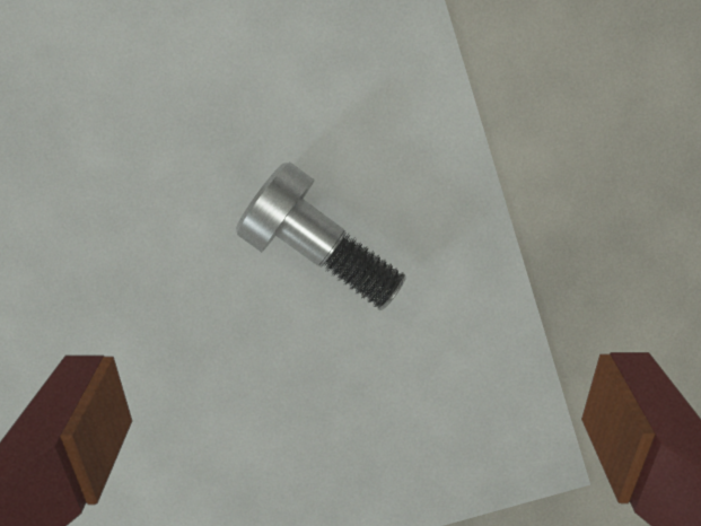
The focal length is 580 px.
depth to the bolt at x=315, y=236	9.4 inches
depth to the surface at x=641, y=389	4.4 inches
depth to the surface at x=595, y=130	10.0 inches
